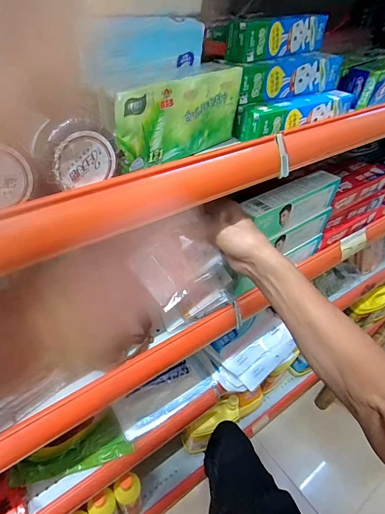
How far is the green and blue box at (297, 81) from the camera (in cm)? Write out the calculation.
Opposite edges: (240, 86), (340, 68)
True span ≈ 11.7 cm
Apparent span = √((340 − 240)² + (86 − 68)²) = 102 px
Focal length ≈ 310 px
Distance from the camera = focal length × true span / apparent span = 310 × 11.7 / 102 = 35.6 cm
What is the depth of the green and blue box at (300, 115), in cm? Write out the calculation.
Opposite edges: (234, 126), (354, 98)
True span ≈ 14.1 cm
Apparent span = √((354 − 234)² + (126 − 98)²) = 123 px
Distance from the camera = focal length × true span / apparent span = 310 × 14.1 / 123 = 35.5 cm
